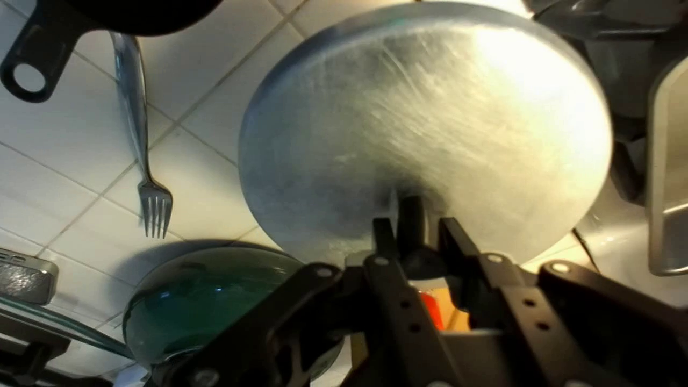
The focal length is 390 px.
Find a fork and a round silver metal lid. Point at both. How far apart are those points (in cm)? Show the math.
Fork: at (153, 194), depth ~ 32.6 cm
Round silver metal lid: at (433, 101), depth ~ 13.7 cm
Difference in the image plane ~ 19.2 cm
Depth difference = 32.6 - 13.7 = 18.9 cm
Straight-line distance = sqrt(difference in the image plane**2 + depth difference**2) = sqrt(19.2**2 + 18.9**2) = 26.9 cm
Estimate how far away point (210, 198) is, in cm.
33.7
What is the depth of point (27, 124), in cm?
28.0
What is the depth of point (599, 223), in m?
0.391
